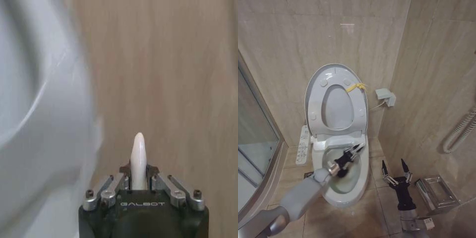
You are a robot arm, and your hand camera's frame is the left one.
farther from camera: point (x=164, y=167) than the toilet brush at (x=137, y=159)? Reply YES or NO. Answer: YES
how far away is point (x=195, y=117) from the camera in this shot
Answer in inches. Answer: 16.3 in
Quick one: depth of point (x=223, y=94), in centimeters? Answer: 37.6 cm
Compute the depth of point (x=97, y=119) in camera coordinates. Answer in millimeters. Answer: 649 mm
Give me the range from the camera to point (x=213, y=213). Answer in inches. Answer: 14.7 in
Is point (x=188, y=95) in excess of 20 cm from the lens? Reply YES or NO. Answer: YES
